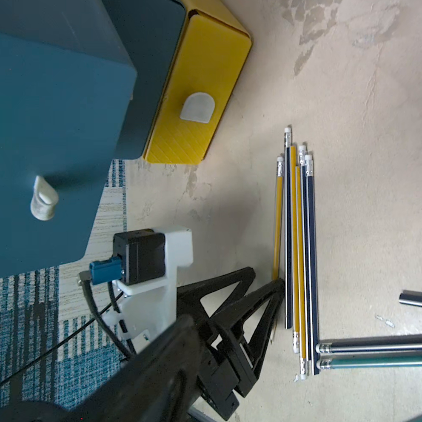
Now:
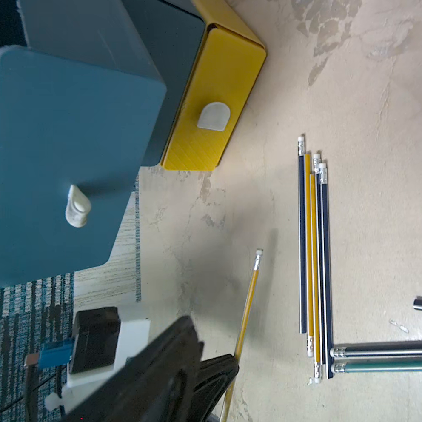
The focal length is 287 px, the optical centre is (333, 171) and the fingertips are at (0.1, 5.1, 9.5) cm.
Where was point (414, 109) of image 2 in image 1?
[400, 98]
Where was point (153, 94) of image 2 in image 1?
[122, 79]
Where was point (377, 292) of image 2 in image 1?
[363, 286]
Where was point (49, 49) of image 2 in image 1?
[1, 27]
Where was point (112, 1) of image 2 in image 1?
out of view
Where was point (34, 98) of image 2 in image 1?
out of view
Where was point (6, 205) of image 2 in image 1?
out of view
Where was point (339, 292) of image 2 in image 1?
[325, 287]
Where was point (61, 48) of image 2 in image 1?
[15, 26]
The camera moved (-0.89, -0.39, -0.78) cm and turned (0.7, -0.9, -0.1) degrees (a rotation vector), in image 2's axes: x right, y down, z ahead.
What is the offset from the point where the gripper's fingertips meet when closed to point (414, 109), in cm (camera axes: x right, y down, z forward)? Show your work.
Match in image 1: (400, 98)
Lens distortion: small
Corrected for the turn = (400, 98) rotated by (-0.7, 0.9, 0.1) degrees = (405, 102)
Disparity in x = 405 - 414 = -9 px, too small to triangulate
Depth by eye ≈ 22.8 cm
Right of the camera ≈ 6.4 cm
Down from the camera ≈ -4.6 cm
Offset = (right, down, depth) - fingertips = (6.4, -4.6, 22.8) - (0.1, 5.1, 9.5) = (6.3, -9.7, 13.3) cm
Between the fingers? no
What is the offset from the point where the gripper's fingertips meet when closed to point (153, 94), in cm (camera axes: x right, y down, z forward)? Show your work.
Match in image 1: (122, 79)
Lens distortion: small
Corrected for the turn = (122, 79) rotated by (-0.7, 0.9, 0.1) degrees = (130, 84)
Disparity in x = 130 - 153 = -23 px
Pixels from centre = 130 - 333 = -203 px
Depth = (focal length · move right - pixels from centre · move ahead) / disparity = (287 · (-0.89) - (-203) · (-0.78)) / (-23) = (-255.43 - 158.34) / (-23) = -413.77 / (-23) = 18.0 cm
Right of the camera ≈ -11.3 cm
Down from the camera ≈ -4.5 cm
Offset = (right, down, depth) - fingertips = (-11.3, -4.5, 18.0) - (0.1, 5.1, 9.5) = (-11.4, -9.6, 8.5) cm
Between the fingers? no
